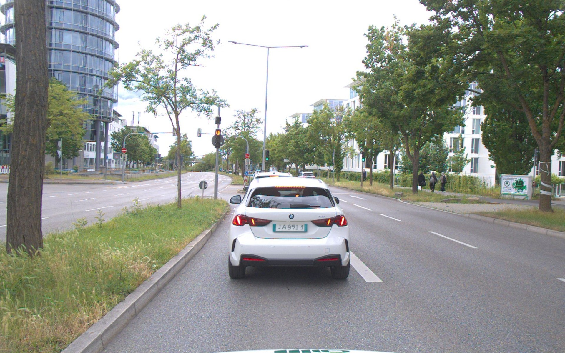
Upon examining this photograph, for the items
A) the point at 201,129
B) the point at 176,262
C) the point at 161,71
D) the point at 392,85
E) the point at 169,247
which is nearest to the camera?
the point at 176,262

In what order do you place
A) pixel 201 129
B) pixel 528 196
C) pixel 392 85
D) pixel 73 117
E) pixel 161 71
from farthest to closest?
pixel 201 129 > pixel 73 117 > pixel 392 85 > pixel 528 196 > pixel 161 71

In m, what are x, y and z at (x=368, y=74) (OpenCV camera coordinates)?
(5.41, -6.32, 31.66)

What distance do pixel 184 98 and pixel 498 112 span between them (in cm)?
2381

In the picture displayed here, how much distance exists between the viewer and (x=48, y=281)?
5231mm

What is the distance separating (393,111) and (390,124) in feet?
3.13

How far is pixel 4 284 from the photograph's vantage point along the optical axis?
5054mm

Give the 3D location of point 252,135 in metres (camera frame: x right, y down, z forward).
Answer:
(-4.91, -5.07, 66.42)

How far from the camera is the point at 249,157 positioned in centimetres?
5841

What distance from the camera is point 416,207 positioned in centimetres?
2286

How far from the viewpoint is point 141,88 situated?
14.1 meters

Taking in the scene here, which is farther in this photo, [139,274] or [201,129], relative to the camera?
[201,129]

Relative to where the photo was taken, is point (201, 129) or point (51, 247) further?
point (201, 129)

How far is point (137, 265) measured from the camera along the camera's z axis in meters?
6.49

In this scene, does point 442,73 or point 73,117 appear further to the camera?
point 73,117

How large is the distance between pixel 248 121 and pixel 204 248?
6823cm

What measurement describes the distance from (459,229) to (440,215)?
16.1ft

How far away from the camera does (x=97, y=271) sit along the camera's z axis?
6093mm

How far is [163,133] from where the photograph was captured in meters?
57.6

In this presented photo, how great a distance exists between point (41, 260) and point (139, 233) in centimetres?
440

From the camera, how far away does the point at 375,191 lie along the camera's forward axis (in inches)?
1391

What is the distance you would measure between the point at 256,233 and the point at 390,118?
1189 inches

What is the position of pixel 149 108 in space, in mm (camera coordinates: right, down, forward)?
(-4878, -2196, 16825)
